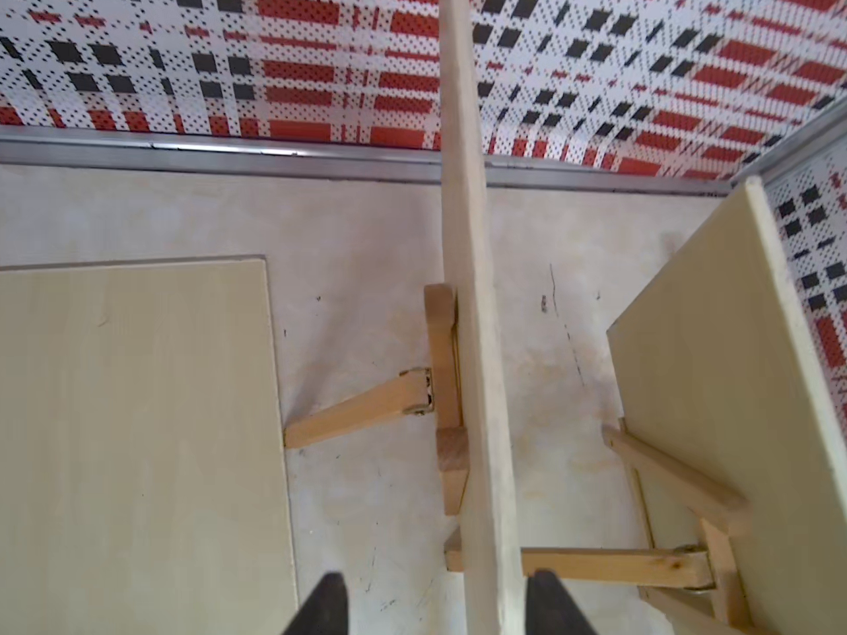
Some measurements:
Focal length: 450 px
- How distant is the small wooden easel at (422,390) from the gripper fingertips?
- 147 mm
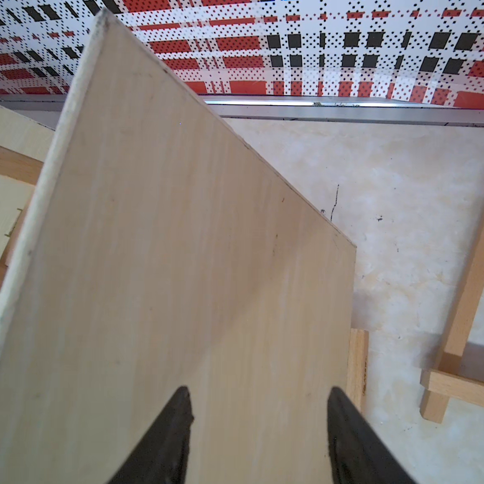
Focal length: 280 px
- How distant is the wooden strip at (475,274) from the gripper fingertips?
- 349 mm
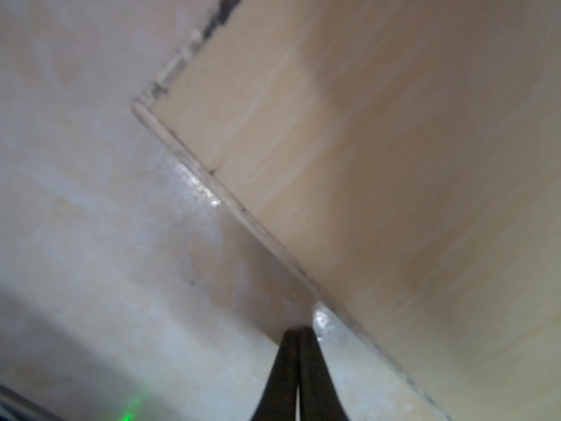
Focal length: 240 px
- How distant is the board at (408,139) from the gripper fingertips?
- 81 mm
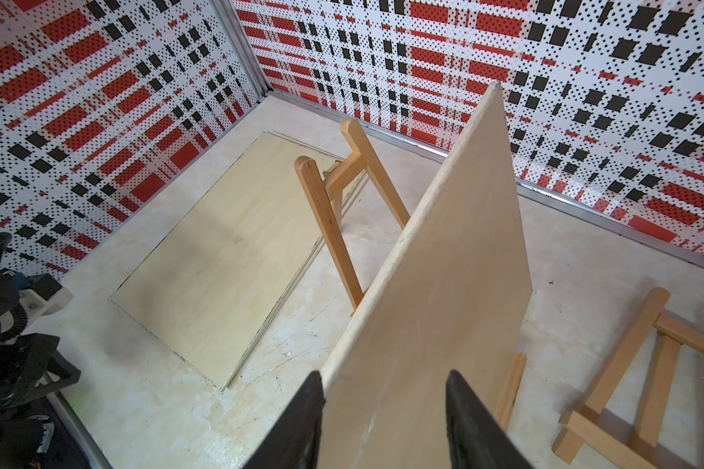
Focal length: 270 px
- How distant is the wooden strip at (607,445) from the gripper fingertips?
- 385 mm
